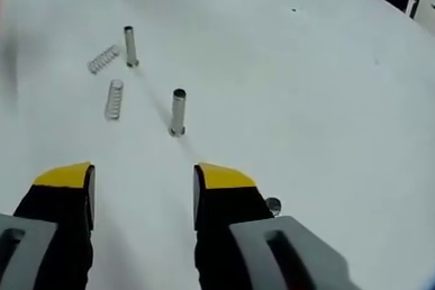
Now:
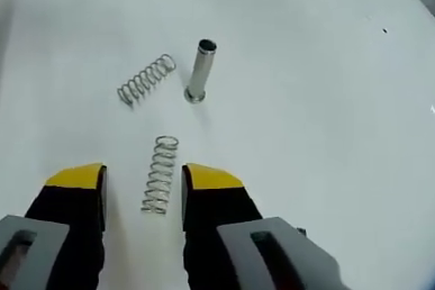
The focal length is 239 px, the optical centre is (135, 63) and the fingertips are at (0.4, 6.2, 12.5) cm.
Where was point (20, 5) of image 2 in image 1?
[20, 36]
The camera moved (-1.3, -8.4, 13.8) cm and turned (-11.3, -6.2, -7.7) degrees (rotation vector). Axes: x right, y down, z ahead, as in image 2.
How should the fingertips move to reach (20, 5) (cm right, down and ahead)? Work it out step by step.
Same point in image 1: (20, 36)
Lens distortion: too large to triangulate
Depth by eye ~ 27.8 cm
Right of the camera ~ -14.9 cm
Down from the camera ~ -7.6 cm
From the fingertips = (right, down, depth) - fingertips = (-14.9, -7.6, 27.8) - (0.4, 6.2, 12.5) = (-15.3, -13.8, 15.3) cm
Between the fingers? no
